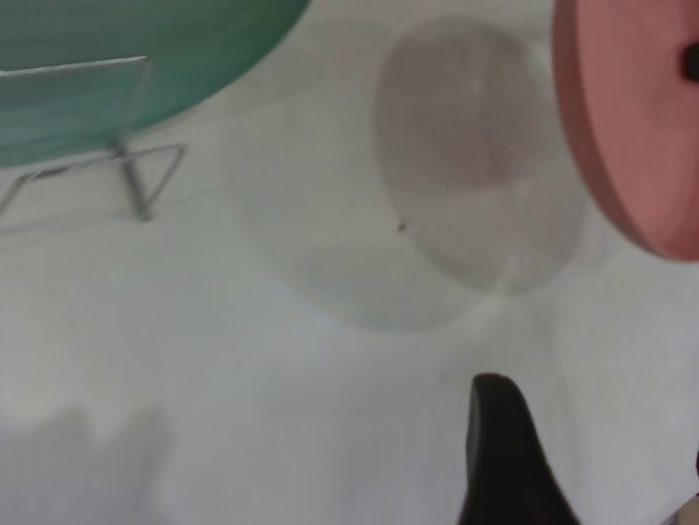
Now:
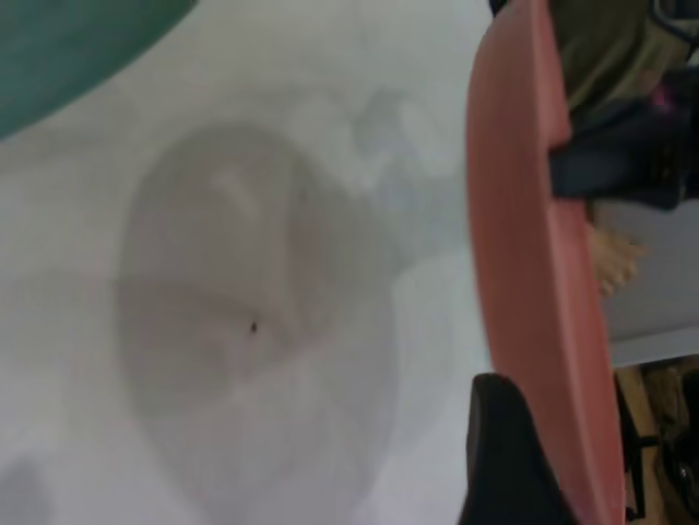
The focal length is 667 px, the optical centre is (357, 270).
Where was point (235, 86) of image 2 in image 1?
[389, 54]
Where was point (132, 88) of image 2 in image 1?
[307, 63]
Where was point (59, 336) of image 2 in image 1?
[252, 233]
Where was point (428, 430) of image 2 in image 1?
[561, 340]
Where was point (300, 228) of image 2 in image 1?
[441, 165]
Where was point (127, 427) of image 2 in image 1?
[295, 296]
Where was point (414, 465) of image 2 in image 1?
[542, 366]
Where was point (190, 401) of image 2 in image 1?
[341, 286]
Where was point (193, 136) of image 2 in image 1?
[352, 96]
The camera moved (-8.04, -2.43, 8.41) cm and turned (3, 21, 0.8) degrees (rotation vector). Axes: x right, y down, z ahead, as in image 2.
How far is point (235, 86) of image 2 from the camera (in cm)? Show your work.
In image 1: (389, 54)
Lens distortion: small
Without the rotation = (389, 54) rotated by (-3, -21, -0.8) degrees = (135, 84)
Disparity in x = 135 - 235 = -100 px
Pixels from centre = 135 - 357 = -222 px
Depth = (focal length · move right - pixels from centre · move ahead) / disparity = (667 · (-8.04) - (-222) · 8.41) / (-100) = (-5362.68 - (-1867.02)) / (-100) = -3495.66 / (-100) = 35.0 cm
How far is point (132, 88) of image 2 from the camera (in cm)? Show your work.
In image 1: (307, 63)
Lens distortion: small
Without the rotation = (307, 63) rotated by (-3, -21, -0.8) degrees = (42, 85)
Disparity in x = 42 - 132 = -90 px
Pixels from centre = 42 - 357 = -315 px
Depth = (focal length · move right - pixels from centre · move ahead) / disparity = (667 · (-8.04) - (-315) · 8.41) / (-90) = (-5362.68 - (-2649.15)) / (-90) = -2713.53 / (-90) = 30.2 cm
